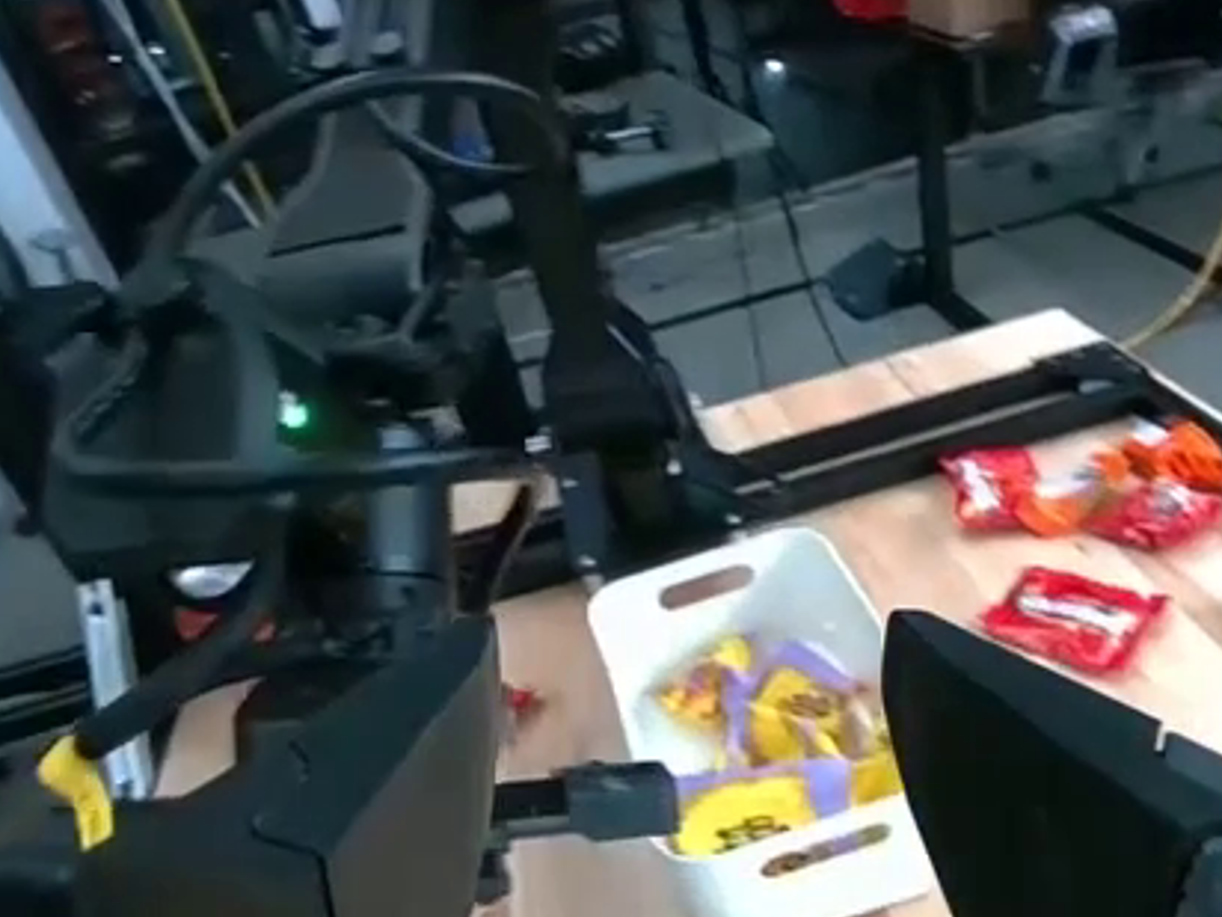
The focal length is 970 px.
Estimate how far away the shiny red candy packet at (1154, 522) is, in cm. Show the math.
Actual span ≈ 4.7 cm
Opposite edges: (1146, 551), (1167, 479)
Apparent span = √((1167 − 1146)² + (551 − 479)²) = 75 px
Depth = focal length × actual span ÷ apparent span = 970 × 4.7 ÷ 75 = 60.8 cm
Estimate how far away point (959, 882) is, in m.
0.088
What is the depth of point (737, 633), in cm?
56.7
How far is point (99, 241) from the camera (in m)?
3.207
